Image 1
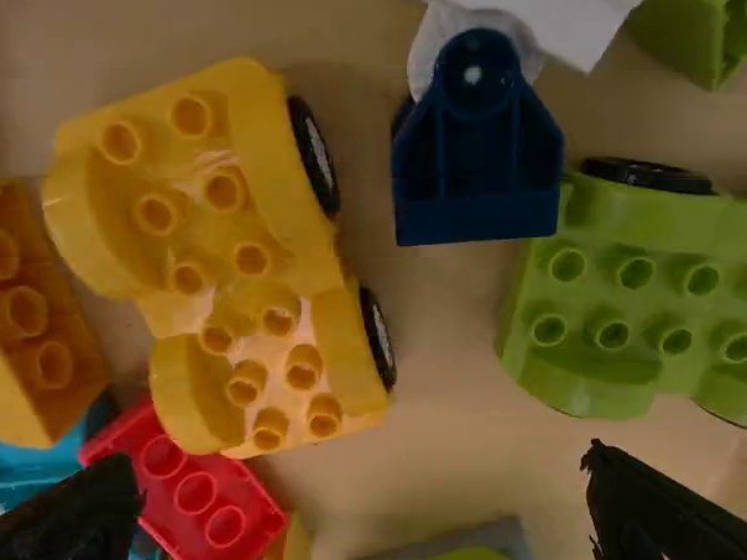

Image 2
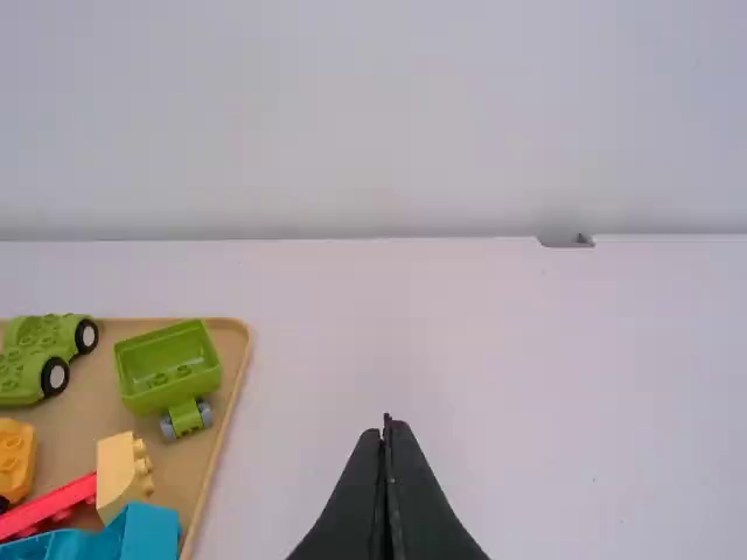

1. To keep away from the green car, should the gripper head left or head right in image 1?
left
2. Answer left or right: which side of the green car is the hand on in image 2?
right
